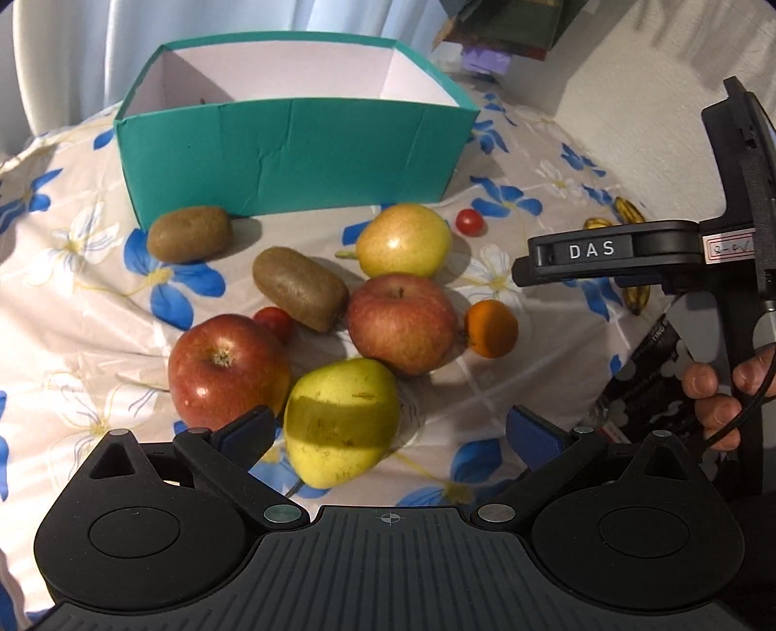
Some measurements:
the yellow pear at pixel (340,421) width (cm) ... 5.9
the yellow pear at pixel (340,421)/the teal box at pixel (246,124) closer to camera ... yellow pear
